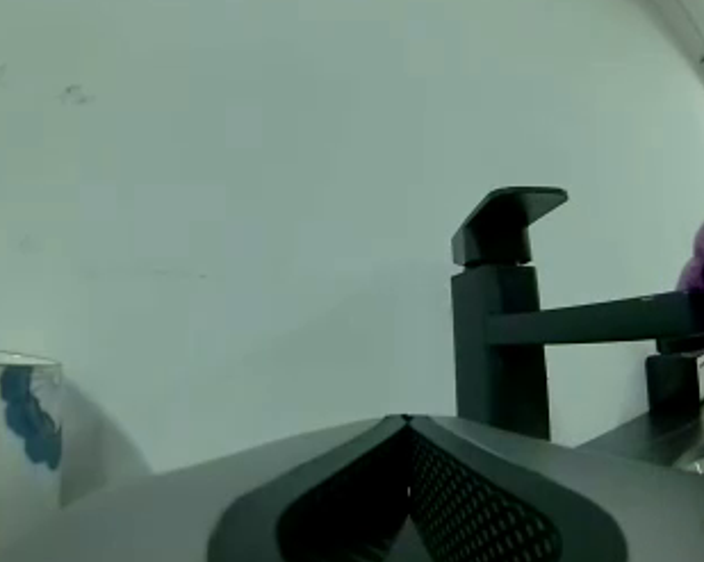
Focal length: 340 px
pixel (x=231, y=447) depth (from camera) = 7.4 inches
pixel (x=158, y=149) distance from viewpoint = 7.8 inches
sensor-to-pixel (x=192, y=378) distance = 7.4 inches
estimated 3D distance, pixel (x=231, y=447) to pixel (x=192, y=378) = 1.7 inches
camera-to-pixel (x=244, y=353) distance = 7.9 inches
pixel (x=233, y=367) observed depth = 7.7 inches
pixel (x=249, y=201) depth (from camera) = 8.5 inches
